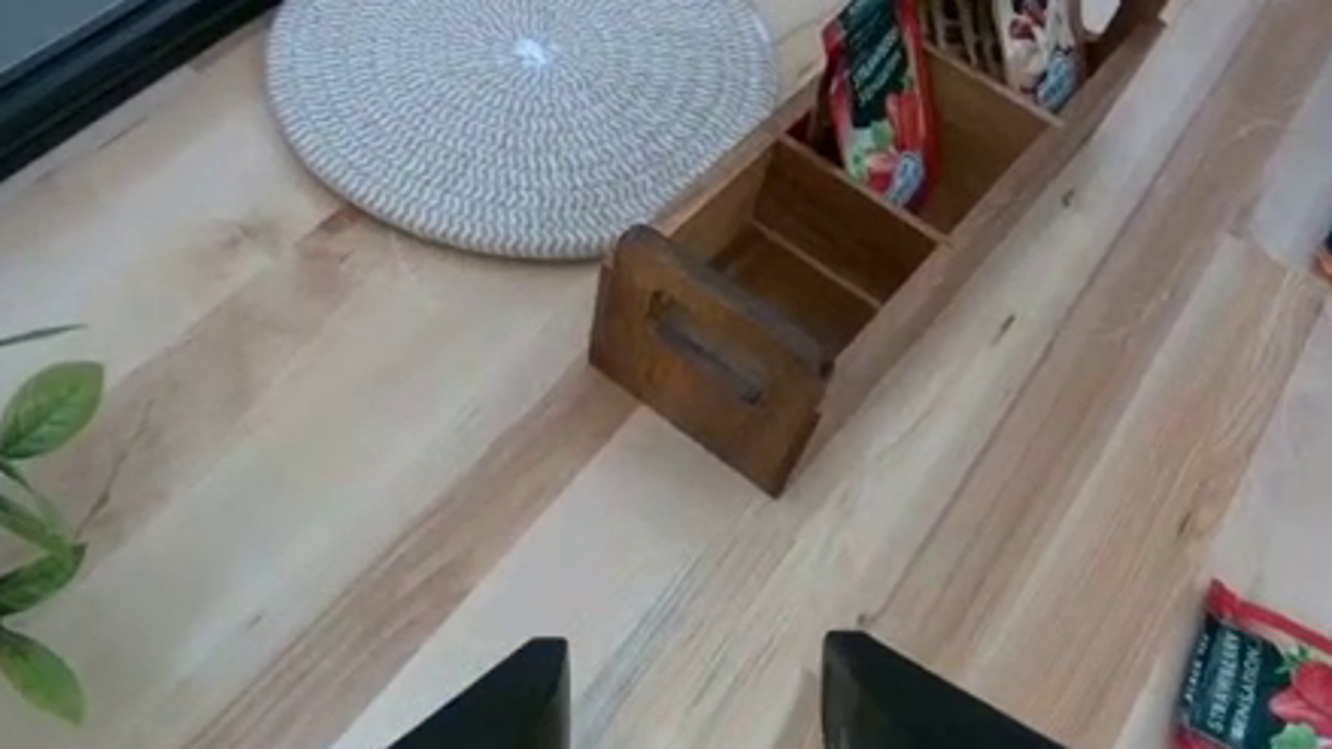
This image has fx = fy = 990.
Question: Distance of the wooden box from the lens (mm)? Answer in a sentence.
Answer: The wooden box lies at roughly 271 mm from the camera.

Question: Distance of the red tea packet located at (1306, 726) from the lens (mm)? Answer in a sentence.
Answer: The red tea packet located at (1306, 726) lies at roughly 289 mm from the camera.

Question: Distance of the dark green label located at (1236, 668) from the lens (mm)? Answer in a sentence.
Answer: The dark green label located at (1236, 668) lies at roughly 296 mm from the camera.

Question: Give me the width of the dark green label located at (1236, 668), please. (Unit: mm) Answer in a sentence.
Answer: For the dark green label located at (1236, 668), the width is 26 mm.

